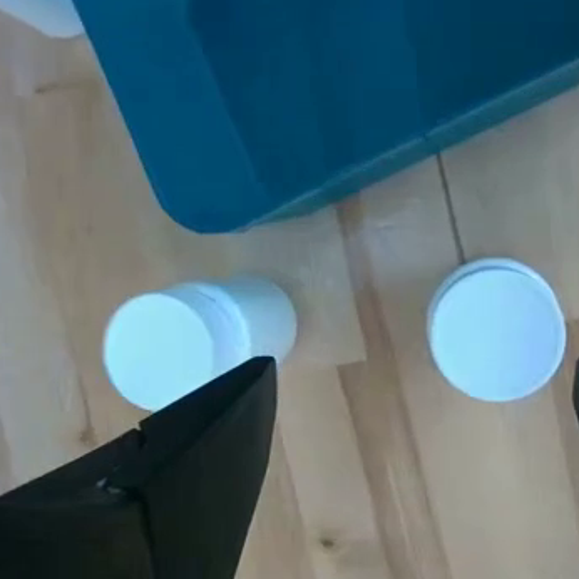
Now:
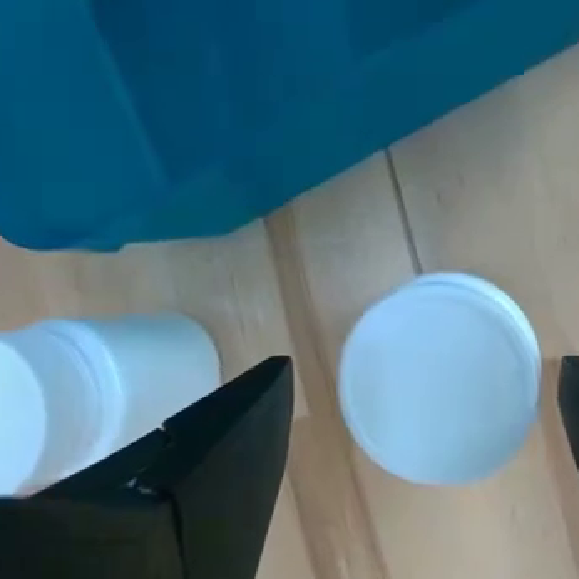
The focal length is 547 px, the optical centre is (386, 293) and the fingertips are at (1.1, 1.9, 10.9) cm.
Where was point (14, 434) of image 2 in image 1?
[187, 364]
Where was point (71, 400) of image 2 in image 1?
[223, 342]
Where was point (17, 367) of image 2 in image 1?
[190, 318]
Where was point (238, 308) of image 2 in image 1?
[312, 275]
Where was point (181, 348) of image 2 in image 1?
[272, 307]
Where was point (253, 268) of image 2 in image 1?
[325, 244]
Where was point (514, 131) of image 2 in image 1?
[540, 144]
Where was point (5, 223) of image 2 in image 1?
[179, 211]
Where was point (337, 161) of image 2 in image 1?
[404, 164]
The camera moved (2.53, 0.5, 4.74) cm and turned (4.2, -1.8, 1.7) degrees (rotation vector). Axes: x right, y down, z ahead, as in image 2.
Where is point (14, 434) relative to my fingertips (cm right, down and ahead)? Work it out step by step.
Same point in image 1: (187, 364)
Lens distortion: small
Corrected for the turn = (187, 364) rotated by (-4.2, 1.8, -1.7) degrees = (207, 410)
Disparity in x = 207 - 14 = 193 px
Pixels from centre = 207 - 386 = -179 px
Depth = (focal length × move right - pixels from centre × move ahead) / disparity = (547 × 2.53 - (-179) × 4.74) / 193 = (1383.91 - (-848.46)) / 193 = 2232.37 / 193 = 11.6 cm
Right of the camera = (x - centre x) × depth / focal length = (14 - 386) × 11.6 / 547 = -7.9 cm
Down from the camera = (y - centre y) × depth / focal length = (434 - 293) × 11.6 / 547 = 3.0 cm
From the fingertips = (right, down, depth) - fingertips = (-7.9, 3.0, 11.6) - (1.1, 1.9, 10.9) = (-9.0, 1.1, 0.7) cm
Between the fingers? no
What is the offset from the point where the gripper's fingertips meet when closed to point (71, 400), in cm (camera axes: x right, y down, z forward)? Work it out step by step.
Same point in image 1: (223, 342)
Lens distortion: small
Corrected for the turn = (223, 342) rotated by (-4.2, 1.8, -1.7) degrees = (242, 387)
Disparity in x = 242 - 71 = 171 px
Pixels from centre = 242 - 386 = -144 px
Depth = (focal length × move right - pixels from centre × move ahead) / disparity = (547 × 2.53 - (-144) × 4.74) / 171 = (1383.91 - (-682.56)) / 171 = 2066.47 / 171 = 12.1 cm
Right of the camera = (x - centre x) × depth / focal length = (71 - 386) × 12.1 / 547 = -7.0 cm
Down from the camera = (y - centre y) × depth / focal length = (400 - 293) × 12.1 / 547 = 2.4 cm
From the fingertips = (right, down, depth) - fingertips = (-7.0, 2.4, 12.1) - (1.1, 1.9, 10.9) = (-8.1, 0.5, 1.2) cm
Between the fingers? no
